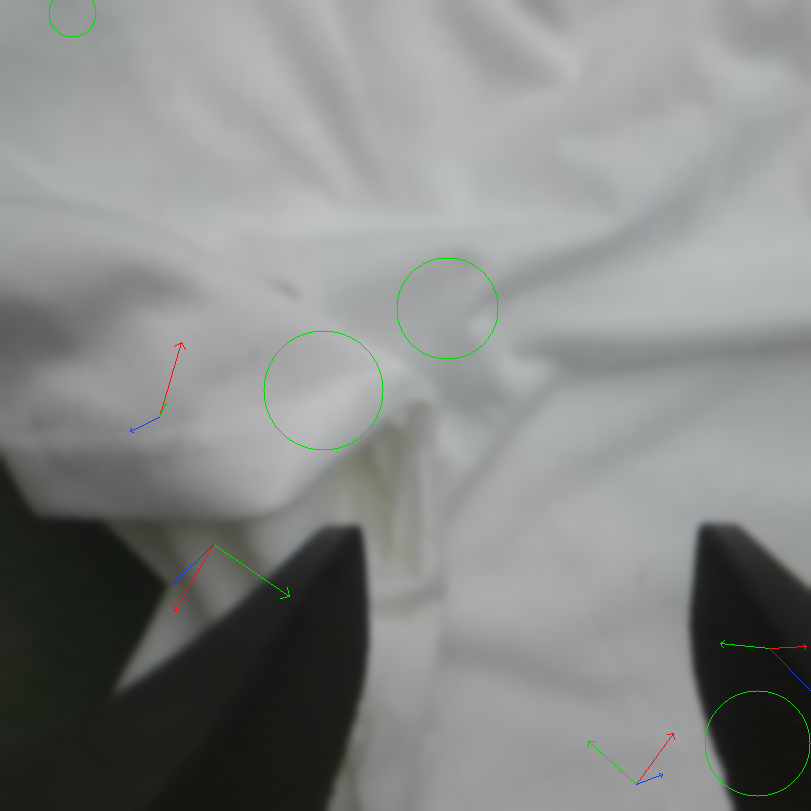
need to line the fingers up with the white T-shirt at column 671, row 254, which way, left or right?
right
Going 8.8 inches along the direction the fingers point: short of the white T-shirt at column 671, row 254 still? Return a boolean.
false
